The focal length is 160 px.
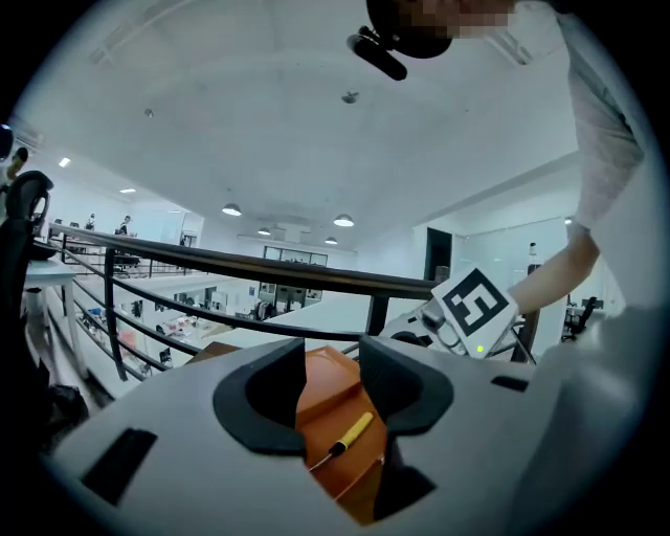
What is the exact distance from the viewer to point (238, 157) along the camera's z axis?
8.943 feet

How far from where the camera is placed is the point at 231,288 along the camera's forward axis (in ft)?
19.930

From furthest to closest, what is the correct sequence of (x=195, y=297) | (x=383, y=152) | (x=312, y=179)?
(x=195, y=297), (x=312, y=179), (x=383, y=152)

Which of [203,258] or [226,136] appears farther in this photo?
[226,136]

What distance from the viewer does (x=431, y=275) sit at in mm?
3437

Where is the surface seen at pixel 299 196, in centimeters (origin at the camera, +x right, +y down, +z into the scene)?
(-100.1, -201.6, 432.0)

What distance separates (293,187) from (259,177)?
36.89 inches

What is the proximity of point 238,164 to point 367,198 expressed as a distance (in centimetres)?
342.6

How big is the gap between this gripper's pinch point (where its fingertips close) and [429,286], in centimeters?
56.0

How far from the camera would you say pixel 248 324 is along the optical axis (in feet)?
1.639

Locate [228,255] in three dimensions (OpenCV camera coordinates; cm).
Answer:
(-34.7, -3.1, 46.1)

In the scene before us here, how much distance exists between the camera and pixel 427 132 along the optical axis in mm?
1893

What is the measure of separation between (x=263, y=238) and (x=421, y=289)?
655.0 centimetres

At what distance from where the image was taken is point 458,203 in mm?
1797

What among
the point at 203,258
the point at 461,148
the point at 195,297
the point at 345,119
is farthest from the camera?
the point at 195,297

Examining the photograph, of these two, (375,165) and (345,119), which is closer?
(345,119)

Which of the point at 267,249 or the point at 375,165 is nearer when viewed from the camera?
the point at 375,165

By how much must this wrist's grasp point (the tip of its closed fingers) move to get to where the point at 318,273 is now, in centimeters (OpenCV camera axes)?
(-5.7, -2.7, 38.4)

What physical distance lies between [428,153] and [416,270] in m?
2.328

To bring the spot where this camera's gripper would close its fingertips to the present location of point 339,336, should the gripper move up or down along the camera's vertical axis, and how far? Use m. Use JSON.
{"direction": "down", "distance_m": 0.186}

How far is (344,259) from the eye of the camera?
6664 mm

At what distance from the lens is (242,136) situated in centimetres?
221.7

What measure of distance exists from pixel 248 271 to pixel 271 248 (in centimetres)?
643.1

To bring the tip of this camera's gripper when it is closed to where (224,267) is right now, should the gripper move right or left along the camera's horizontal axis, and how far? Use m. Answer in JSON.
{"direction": "left", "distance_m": 0.364}

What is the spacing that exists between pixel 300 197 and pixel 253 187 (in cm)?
137.7

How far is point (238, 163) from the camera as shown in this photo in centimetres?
292.3

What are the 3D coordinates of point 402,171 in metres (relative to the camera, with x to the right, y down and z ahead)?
(1.467, -2.031, 2.943)
